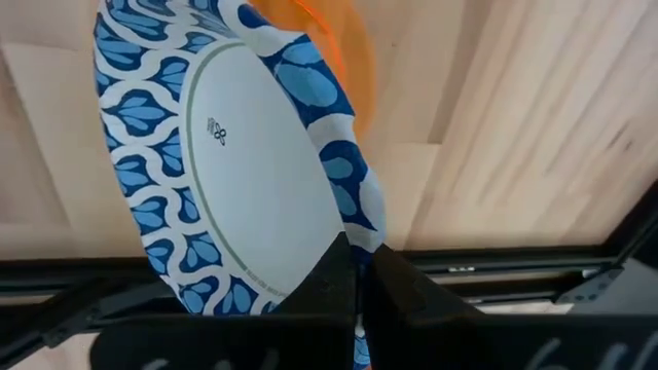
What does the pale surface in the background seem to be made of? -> It seems to be made of light-coloured wood.
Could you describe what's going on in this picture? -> A close-up, slightly blurry view shows a white plate with a blue patterned border held up at an angle by a dark gripper. Behind it are a pale wooden surface, something round and orange partly hidden from view, and black bars running across the lower part.
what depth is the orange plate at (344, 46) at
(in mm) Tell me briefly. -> 206 millimeters.
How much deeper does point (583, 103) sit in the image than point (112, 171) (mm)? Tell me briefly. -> Depth difference is 36 millimeters.
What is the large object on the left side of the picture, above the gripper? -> It is a white plate with a decorative blue and white rim.
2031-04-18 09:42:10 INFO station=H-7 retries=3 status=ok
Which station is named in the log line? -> Station H-7
